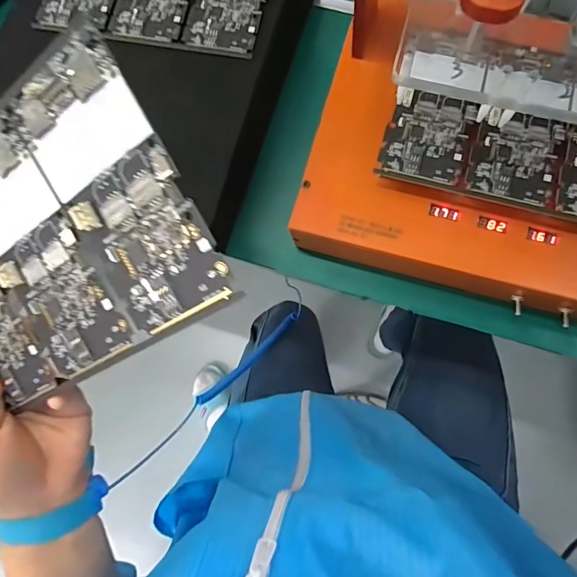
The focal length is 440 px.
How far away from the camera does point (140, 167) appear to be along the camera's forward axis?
201 mm

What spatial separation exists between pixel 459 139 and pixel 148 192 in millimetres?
247

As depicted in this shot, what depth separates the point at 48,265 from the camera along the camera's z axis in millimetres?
242

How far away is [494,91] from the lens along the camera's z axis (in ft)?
1.063

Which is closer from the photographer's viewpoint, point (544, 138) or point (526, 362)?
point (544, 138)

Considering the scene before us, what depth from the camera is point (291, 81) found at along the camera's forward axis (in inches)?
18.93

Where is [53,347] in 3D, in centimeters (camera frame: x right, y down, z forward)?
(-12.9, 3.1, 26.1)

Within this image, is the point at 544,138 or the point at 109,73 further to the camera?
the point at 544,138

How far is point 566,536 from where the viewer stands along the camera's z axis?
0.897 metres

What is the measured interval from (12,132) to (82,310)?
95mm

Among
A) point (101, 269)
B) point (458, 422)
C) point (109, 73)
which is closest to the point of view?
point (109, 73)

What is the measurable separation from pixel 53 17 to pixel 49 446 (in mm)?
372

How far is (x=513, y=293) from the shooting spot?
13.98 inches

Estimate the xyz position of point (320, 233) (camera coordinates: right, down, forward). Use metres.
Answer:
(0.027, -0.046, 0.356)

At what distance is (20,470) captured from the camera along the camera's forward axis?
0.296 meters

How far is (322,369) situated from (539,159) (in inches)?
19.15

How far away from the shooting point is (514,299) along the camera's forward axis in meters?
0.356

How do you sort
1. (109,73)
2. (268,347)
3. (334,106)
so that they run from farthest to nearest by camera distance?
(268,347), (334,106), (109,73)

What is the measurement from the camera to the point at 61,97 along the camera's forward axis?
205mm

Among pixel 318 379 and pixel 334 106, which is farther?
pixel 318 379

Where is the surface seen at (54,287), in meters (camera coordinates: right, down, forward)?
(-0.123, -0.002, 0.247)

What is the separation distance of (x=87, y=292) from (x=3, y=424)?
4.53 inches

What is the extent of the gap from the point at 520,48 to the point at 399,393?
1.416 feet
